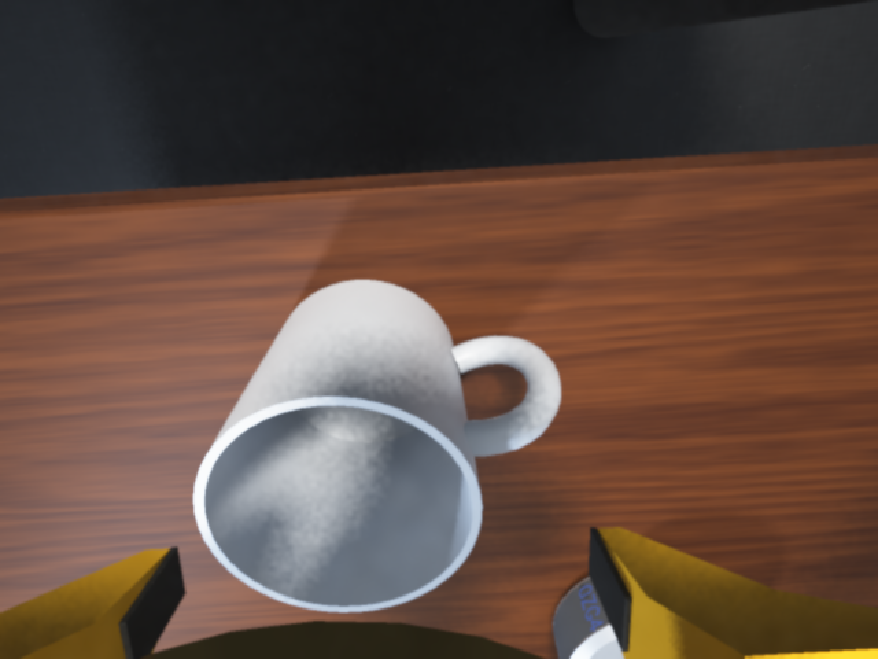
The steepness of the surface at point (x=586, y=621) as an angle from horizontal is 90 degrees.
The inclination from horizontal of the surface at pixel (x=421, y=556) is 89 degrees.
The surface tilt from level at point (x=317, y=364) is 89 degrees.
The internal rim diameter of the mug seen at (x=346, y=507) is 2.8 inches.
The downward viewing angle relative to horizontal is 64 degrees.
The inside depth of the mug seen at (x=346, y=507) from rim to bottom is 2.9 inches.
